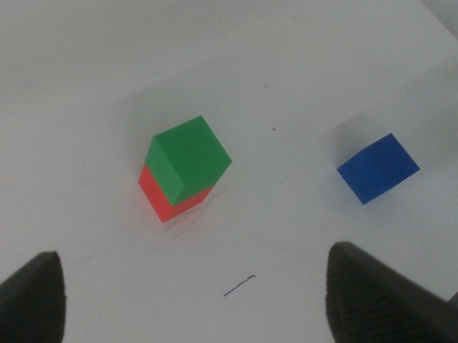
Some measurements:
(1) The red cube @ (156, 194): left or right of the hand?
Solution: left
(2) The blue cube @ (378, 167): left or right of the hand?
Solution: right
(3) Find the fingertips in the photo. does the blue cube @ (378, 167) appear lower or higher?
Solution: higher
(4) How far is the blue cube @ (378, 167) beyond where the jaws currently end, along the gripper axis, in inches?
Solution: 12.5
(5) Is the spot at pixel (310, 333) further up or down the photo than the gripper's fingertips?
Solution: down
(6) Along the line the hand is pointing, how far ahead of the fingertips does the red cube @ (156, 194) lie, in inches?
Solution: 10.5
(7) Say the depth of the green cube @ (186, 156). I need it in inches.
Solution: 13.8
